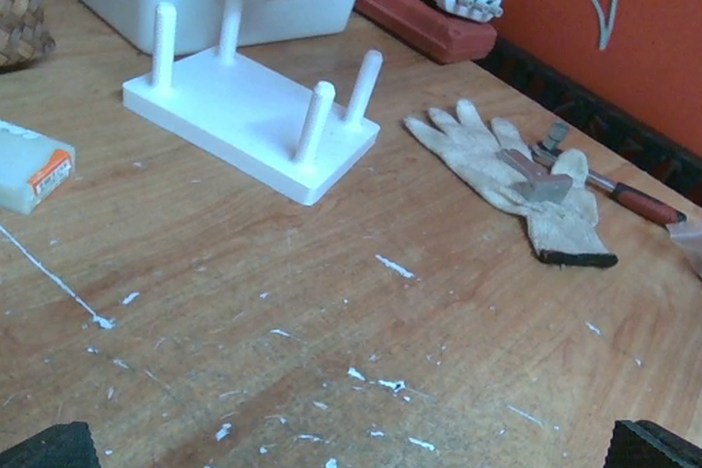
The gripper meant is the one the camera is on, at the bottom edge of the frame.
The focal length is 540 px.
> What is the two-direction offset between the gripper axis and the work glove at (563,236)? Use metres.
right by 0.163 and down by 0.089
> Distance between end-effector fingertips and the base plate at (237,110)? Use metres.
0.337
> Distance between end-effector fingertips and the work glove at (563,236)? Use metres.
0.361
